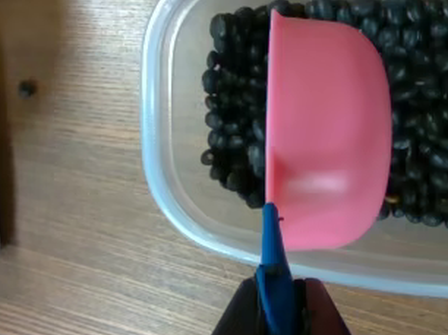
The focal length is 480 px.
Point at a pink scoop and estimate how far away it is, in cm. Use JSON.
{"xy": [328, 108], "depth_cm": 12.8}
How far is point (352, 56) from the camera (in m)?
0.137
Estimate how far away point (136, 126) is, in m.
0.281
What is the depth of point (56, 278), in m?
0.321
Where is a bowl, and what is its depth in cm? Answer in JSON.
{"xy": [410, 259], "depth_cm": 16.9}
